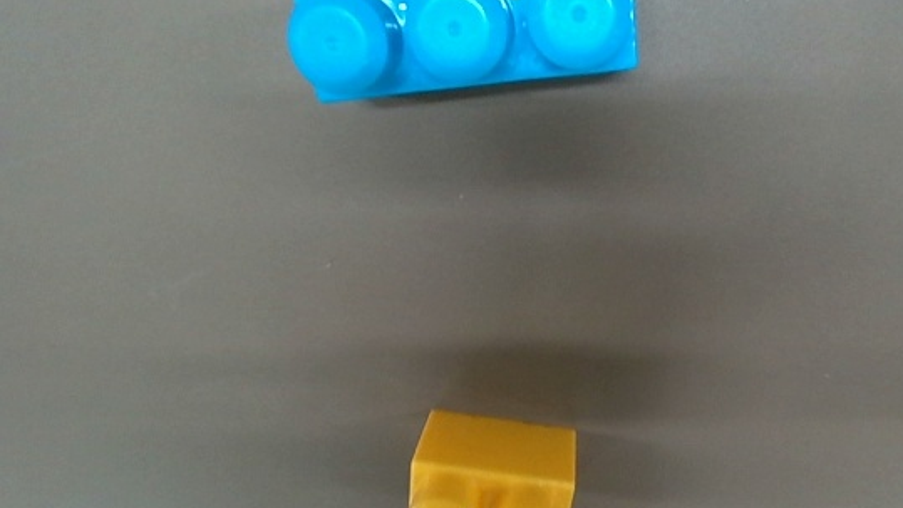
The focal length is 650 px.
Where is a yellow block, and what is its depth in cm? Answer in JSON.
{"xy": [495, 480], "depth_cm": 24.3}
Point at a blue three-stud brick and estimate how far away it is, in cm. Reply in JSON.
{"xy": [464, 24], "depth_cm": 17.0}
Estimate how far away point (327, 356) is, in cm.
26.7
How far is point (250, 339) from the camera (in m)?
0.27
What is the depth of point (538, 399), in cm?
27.2
